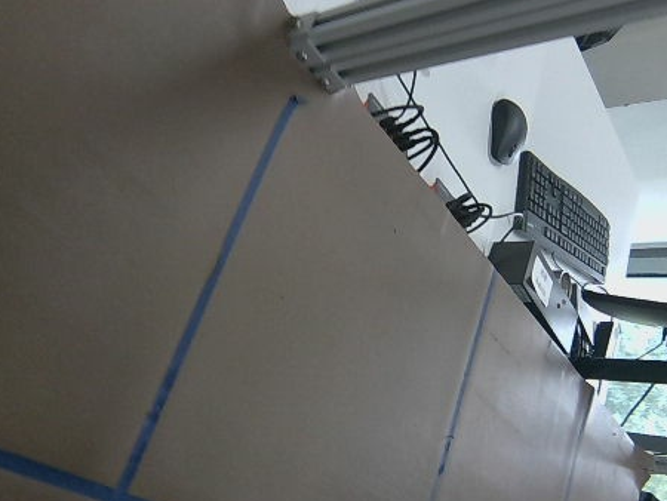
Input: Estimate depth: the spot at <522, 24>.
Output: Maybe 0.483 metres.
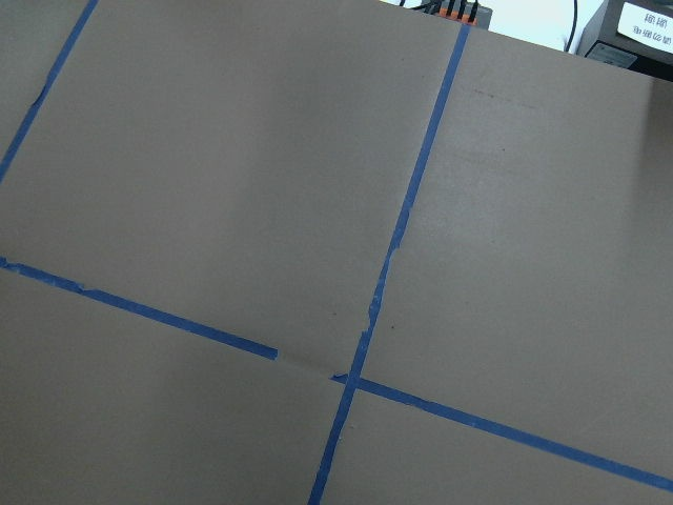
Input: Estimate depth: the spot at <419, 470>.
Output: Maybe 0.419 metres.
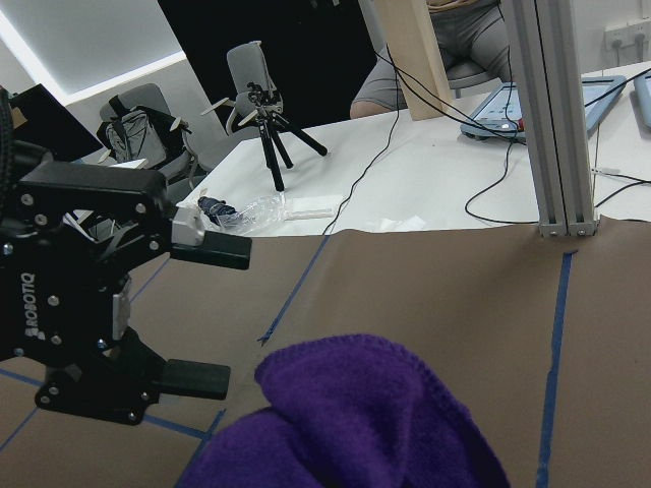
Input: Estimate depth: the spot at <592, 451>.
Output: Maybe 0.423 metres.
